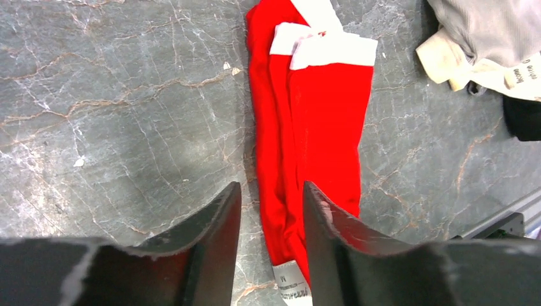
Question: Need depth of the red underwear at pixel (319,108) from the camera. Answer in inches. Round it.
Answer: It's 8 inches away.

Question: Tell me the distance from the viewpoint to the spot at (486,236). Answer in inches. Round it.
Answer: About 15 inches from the camera.

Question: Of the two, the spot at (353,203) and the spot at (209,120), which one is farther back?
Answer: That would be the spot at (353,203).

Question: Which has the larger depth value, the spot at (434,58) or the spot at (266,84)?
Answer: I think the spot at (434,58).

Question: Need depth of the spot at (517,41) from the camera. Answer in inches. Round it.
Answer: I'd estimate 11 inches.

